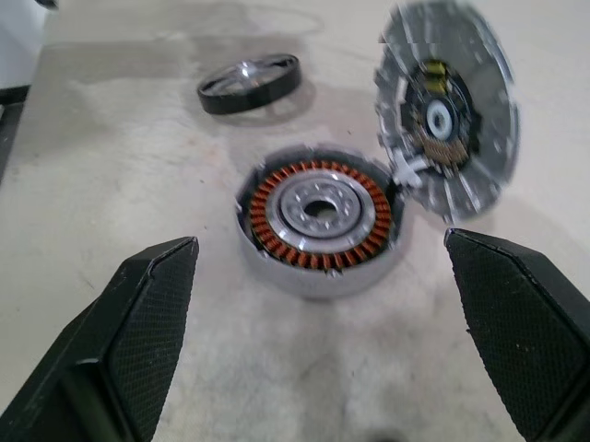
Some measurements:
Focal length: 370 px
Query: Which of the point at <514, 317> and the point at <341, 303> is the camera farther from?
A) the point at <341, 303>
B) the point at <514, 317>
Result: A) the point at <341, 303>
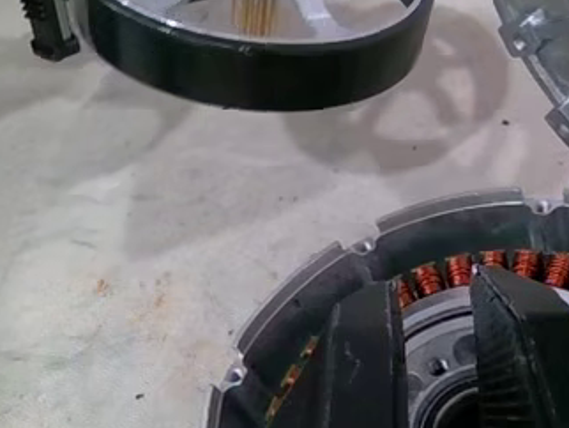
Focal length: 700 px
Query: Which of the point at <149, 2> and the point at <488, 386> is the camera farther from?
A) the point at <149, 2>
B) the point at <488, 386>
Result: A) the point at <149, 2>
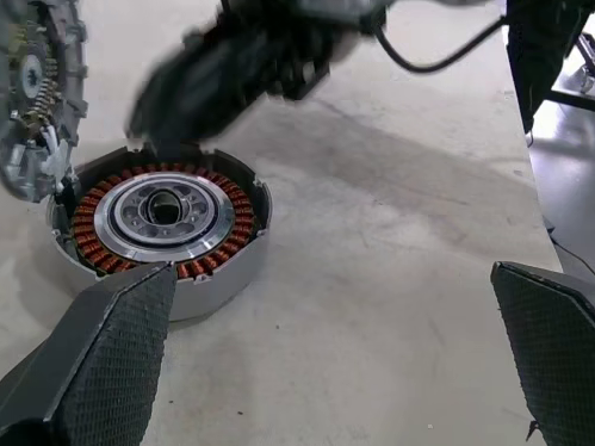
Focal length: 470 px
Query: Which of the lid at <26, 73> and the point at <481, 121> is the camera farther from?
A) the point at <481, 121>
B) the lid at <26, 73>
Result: A) the point at <481, 121>
